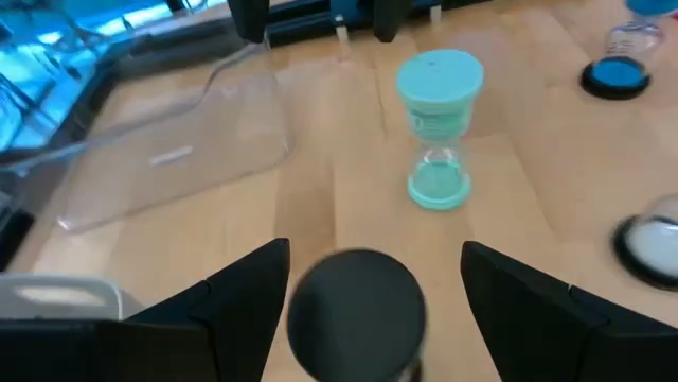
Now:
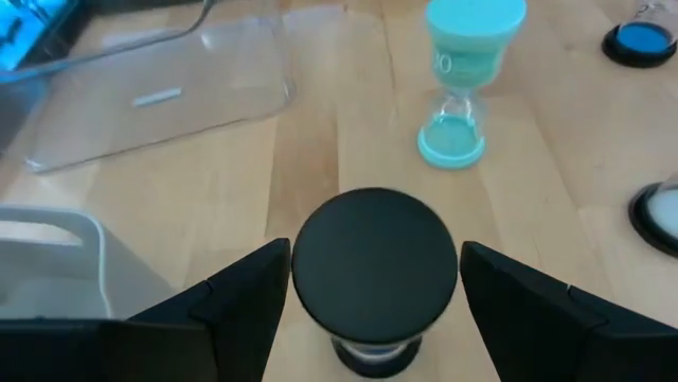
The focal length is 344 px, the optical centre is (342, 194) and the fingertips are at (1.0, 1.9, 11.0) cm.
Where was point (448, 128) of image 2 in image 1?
[434, 173]
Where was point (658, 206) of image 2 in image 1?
[637, 238]
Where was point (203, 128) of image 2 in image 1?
[213, 183]
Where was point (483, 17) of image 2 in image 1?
[446, 83]
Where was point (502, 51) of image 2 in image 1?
[469, 109]
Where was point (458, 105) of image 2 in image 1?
[438, 153]
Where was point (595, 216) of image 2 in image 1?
[579, 250]
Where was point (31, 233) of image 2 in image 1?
[62, 297]
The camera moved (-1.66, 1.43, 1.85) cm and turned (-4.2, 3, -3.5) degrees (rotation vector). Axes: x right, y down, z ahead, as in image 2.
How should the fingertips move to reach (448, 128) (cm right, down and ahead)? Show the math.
Same point in image 1: (434, 173)
Lens distortion: small
Without the rotation = (434, 173) rotated by (4.2, -3, 3.5) degrees = (417, 153)
Shift in x = 417 - 448 = -31 px
Pixels from centre = 417 - 342 = 75 px
Depth = (focal length * move right - pixels from centre * move ahead) / shift = (344 * (-1.66) - 75 * 1.85) / (-31) = (-571.04 - 138.75) / (-31) = -709.79 / (-31) = 22.9 cm
Right of the camera = (x - centre x) * depth / focal length = (448 - 342) * 22.9 / 344 = 7.1 cm
Down from the camera = (y - centre y) * depth / focal length = (128 - 194) * 22.9 / 344 = -4.4 cm
From the fingertips = (right, down, depth) - fingertips = (7.1, -4.4, 22.9) - (1.0, 1.9, 11.0) = (6.1, -6.3, 11.9) cm
Is that point where the fingertips would close? no
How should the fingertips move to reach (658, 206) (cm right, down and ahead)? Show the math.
Same point in image 1: (637, 238)
Lens distortion: small
Without the rotation = (637, 238) rotated by (4.2, -3, 3.5) degrees = (603, 228)
Shift in x = 603 - 658 = -55 px
Pixels from centre = 603 - 342 = 261 px
Depth = (focal length * move right - pixels from centre * move ahead) / shift = (344 * (-1.66) - 261 * 1.85) / (-55) = (-571.04 - 482.85) / (-55) = -1053.89 / (-55) = 19.2 cm
Right of the camera ~ 17.9 cm
Down from the camera ~ 0.7 cm
From the fingertips = (right, down, depth) - fingertips = (17.9, 0.7, 19.2) - (1.0, 1.9, 11.0) = (16.9, -1.2, 8.2) cm
Is that point where the fingertips would close? no
